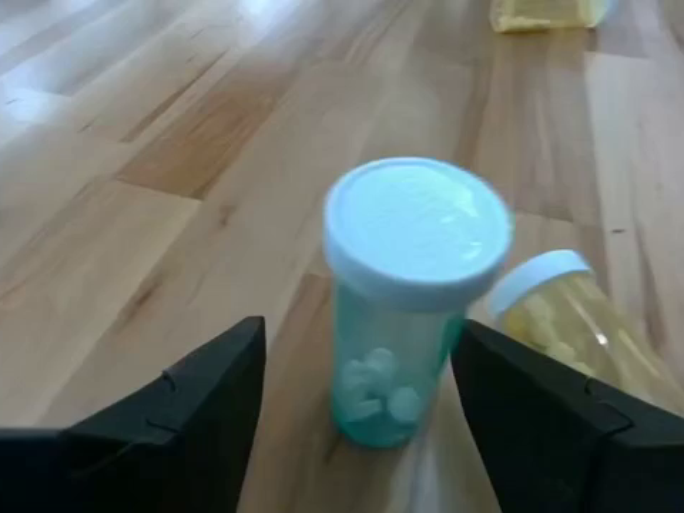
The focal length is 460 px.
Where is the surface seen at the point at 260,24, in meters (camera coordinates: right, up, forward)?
(-0.046, 0.128, 0.254)

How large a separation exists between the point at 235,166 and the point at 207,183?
1.3 cm

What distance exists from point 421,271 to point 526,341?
0.207ft

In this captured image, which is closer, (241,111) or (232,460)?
(232,460)

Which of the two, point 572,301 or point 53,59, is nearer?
point 572,301

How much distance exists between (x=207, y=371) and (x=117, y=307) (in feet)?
0.203

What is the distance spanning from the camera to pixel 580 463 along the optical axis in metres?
0.064

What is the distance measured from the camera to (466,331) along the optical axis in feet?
0.326

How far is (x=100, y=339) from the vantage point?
0.379ft

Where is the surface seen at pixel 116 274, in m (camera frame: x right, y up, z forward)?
(-0.065, -0.005, 0.130)

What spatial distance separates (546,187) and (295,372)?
112 millimetres

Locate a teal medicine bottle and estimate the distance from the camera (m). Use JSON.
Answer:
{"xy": [415, 308], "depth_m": 0.064}

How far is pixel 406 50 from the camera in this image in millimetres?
238

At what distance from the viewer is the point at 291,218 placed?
150mm

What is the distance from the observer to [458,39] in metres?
0.250

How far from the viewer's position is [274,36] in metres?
0.245

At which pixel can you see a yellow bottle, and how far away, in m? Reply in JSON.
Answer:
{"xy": [566, 321], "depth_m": 0.109}

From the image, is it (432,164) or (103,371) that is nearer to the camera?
(432,164)

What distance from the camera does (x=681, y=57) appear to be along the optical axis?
0.793ft
